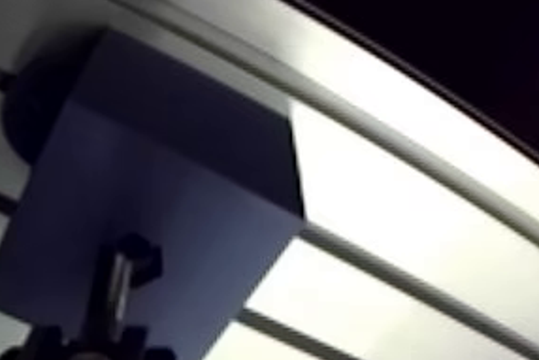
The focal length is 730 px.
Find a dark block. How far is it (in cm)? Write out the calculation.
Location: (168, 168)
Edge pixels: (38, 159), (264, 272)
Size in pixels = √((264 - 38)² + (272 - 159)²) = 253 px
Actual size ≈ 7.3 cm
Distance from the camera = focal length × actual size / size in pixels = 730 × 7.3 / 253 = 21.1 cm
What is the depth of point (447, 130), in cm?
25.8
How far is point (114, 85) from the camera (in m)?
0.20
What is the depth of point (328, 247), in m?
0.30
